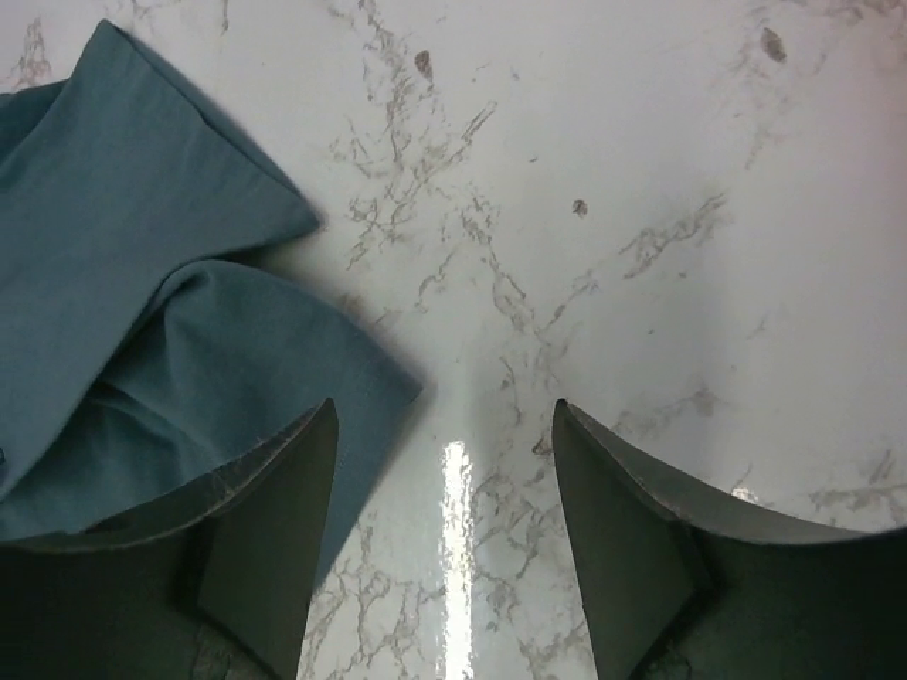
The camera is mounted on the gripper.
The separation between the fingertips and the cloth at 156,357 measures 0.13 meters.
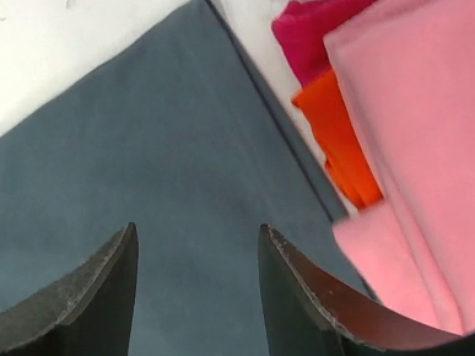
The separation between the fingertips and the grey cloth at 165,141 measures 0.10 meters.
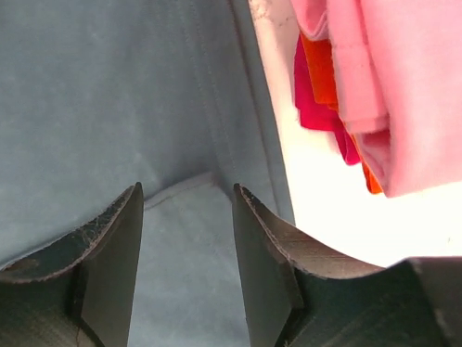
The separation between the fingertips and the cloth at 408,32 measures 0.09 meters.
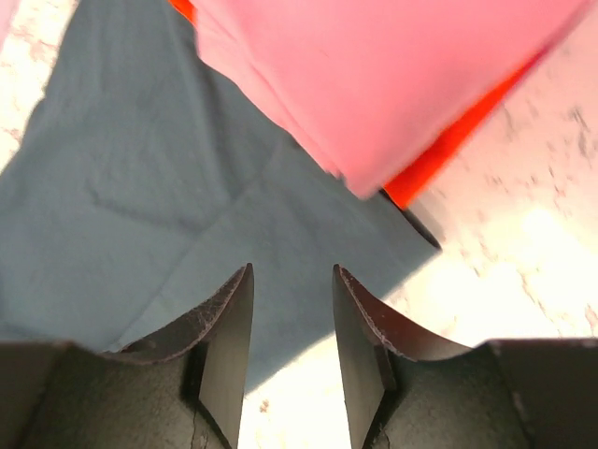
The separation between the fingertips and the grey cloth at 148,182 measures 0.21 meters.
